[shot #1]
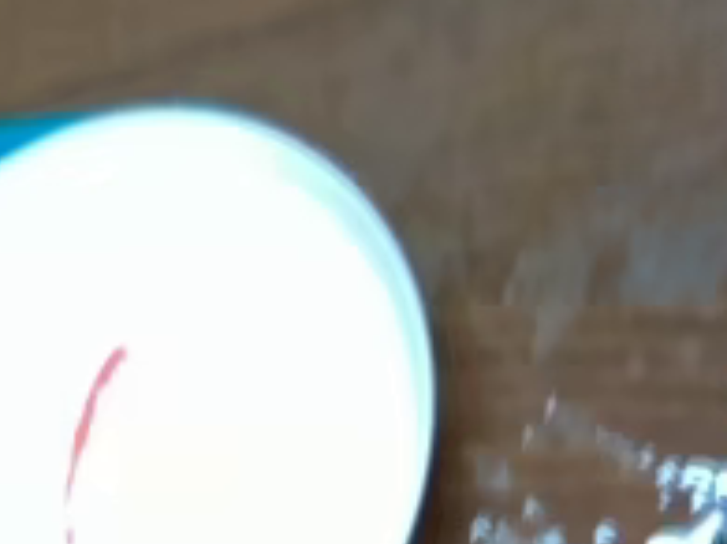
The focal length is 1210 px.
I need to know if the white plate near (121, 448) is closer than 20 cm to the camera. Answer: No.
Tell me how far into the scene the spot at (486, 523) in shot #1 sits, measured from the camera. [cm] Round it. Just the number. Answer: 32
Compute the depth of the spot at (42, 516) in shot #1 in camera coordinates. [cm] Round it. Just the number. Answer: 33
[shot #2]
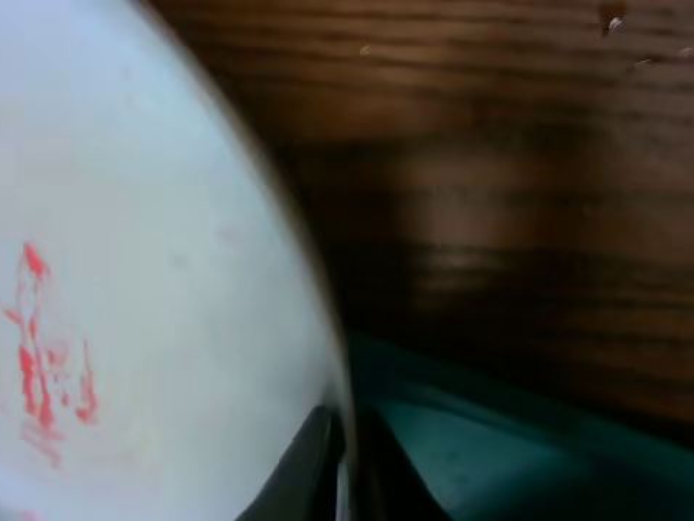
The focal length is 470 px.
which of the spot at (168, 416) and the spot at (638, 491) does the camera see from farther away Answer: spot at (168, 416)
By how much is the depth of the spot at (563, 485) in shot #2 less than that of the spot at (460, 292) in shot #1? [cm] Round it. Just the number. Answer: 25
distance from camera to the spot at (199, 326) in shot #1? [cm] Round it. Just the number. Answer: 34
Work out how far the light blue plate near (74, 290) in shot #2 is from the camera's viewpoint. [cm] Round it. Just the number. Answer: 12
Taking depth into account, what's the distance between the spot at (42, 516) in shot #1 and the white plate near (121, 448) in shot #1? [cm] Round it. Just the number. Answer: 3
